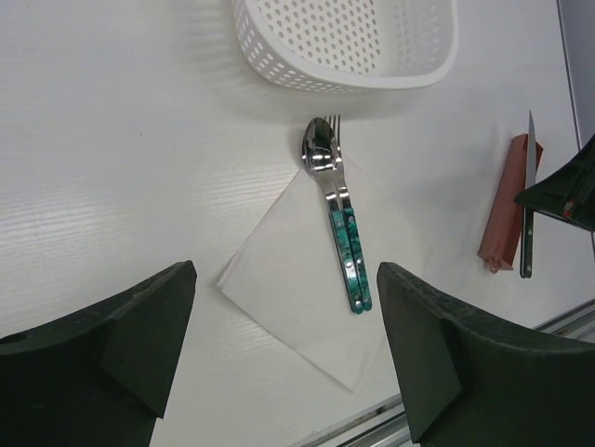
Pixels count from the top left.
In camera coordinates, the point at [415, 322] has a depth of 11 centimeters.
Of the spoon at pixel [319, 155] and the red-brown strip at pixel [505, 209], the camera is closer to the spoon.
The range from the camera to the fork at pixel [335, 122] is 40 centimeters.
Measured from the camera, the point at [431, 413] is 9 centimeters away.
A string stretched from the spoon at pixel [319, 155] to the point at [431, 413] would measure 30 centimeters.
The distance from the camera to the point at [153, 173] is 32 centimeters.
